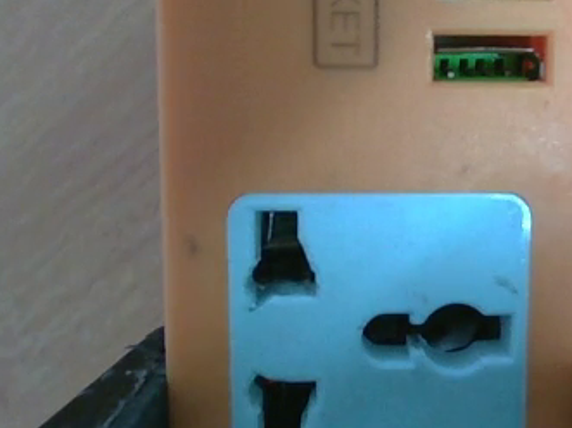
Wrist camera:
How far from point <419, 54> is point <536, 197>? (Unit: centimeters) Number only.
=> 2.1
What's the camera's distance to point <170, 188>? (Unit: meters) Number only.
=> 0.076
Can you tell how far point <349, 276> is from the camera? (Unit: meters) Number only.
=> 0.075
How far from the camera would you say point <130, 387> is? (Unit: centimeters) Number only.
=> 7.7
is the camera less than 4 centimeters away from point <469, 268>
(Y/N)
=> N.
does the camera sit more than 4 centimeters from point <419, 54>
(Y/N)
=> Y.
